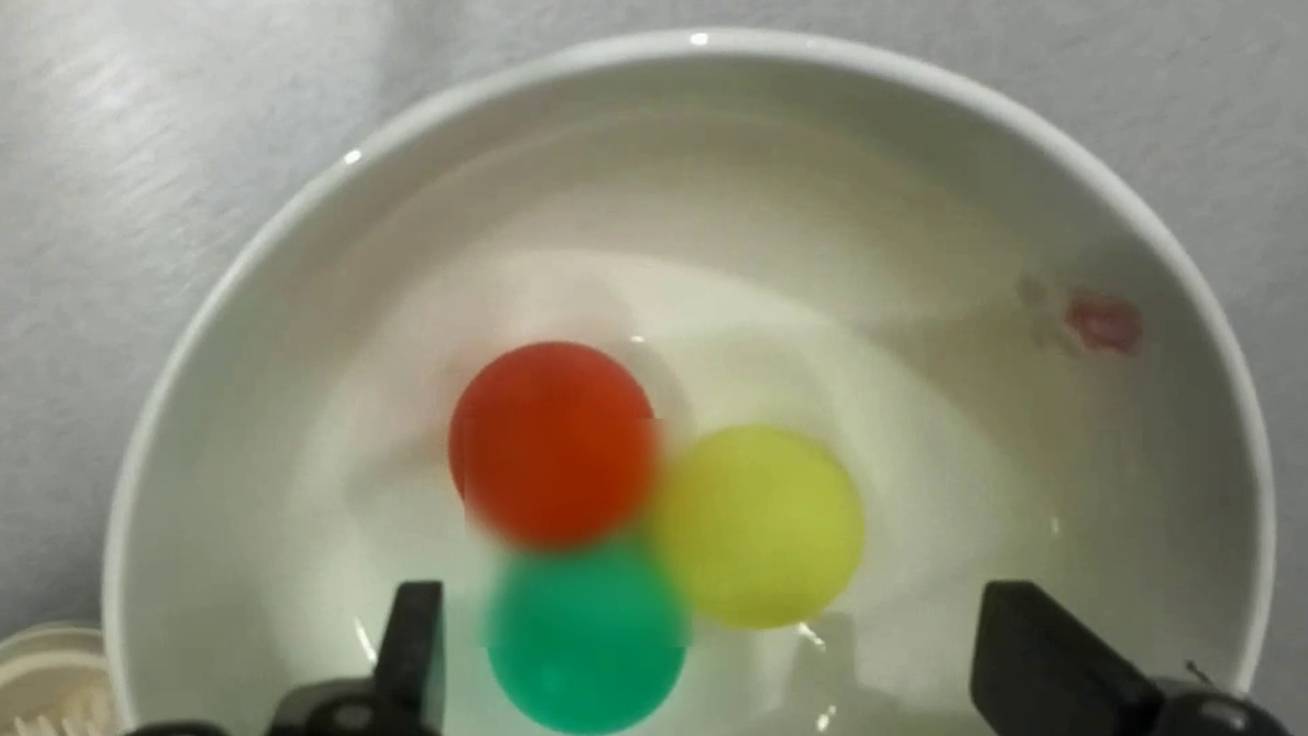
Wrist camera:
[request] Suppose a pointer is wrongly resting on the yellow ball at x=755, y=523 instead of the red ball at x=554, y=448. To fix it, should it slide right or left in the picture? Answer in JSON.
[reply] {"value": "left"}
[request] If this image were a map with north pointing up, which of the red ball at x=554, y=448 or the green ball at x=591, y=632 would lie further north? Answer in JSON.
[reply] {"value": "the red ball"}
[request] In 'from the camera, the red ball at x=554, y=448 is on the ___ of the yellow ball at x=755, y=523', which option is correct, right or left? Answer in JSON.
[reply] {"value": "left"}
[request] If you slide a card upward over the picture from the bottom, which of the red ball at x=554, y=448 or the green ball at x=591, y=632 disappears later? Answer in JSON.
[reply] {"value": "the red ball"}
